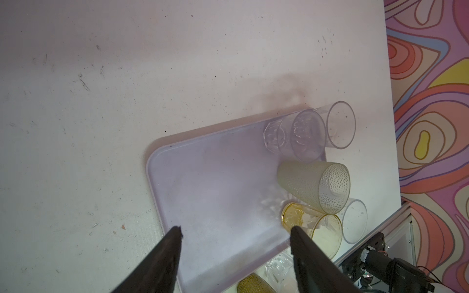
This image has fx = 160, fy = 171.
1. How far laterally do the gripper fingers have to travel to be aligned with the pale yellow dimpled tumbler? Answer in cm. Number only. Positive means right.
+12.8
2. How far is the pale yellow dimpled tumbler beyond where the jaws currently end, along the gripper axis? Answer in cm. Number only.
14.4
